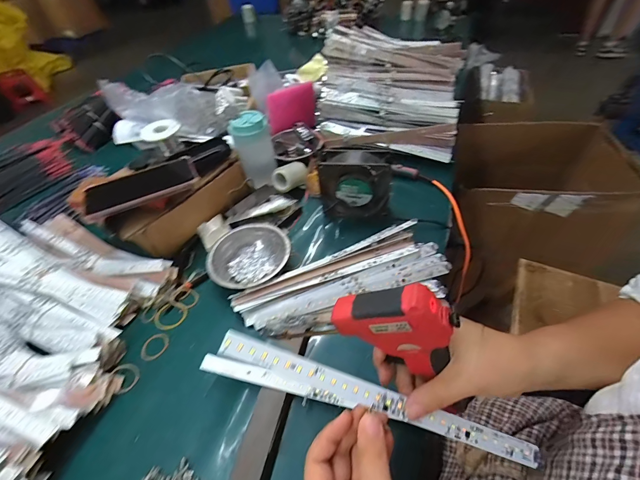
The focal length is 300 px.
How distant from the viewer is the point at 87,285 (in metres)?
0.457

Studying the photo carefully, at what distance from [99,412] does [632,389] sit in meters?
0.539

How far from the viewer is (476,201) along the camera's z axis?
34.75 inches

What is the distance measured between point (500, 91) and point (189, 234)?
5.759 ft

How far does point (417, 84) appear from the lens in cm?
66.7

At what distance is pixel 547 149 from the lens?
110.2 centimetres

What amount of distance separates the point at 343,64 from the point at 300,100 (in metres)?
0.132

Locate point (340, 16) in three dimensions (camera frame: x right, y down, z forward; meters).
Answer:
(0.089, -0.961, 1.299)

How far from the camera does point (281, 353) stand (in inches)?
9.69

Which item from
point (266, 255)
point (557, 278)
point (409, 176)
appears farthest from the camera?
point (557, 278)

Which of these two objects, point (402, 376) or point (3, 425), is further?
point (3, 425)

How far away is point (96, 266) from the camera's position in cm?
49.1

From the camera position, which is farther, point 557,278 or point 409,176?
point 557,278

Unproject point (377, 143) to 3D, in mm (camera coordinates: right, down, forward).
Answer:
(128, -212, 664)

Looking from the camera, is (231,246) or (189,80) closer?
(231,246)

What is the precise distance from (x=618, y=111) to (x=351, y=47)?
1.978 metres

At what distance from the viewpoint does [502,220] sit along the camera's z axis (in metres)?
0.922

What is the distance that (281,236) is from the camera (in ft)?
1.630

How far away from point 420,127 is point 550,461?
1.835 ft

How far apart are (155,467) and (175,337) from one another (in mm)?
154

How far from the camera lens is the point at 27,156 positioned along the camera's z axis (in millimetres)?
758

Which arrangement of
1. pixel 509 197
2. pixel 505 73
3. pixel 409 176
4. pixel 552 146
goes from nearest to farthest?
1. pixel 409 176
2. pixel 509 197
3. pixel 552 146
4. pixel 505 73

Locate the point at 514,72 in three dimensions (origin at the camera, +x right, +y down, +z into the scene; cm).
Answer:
(97.1, -83.7, 150.9)
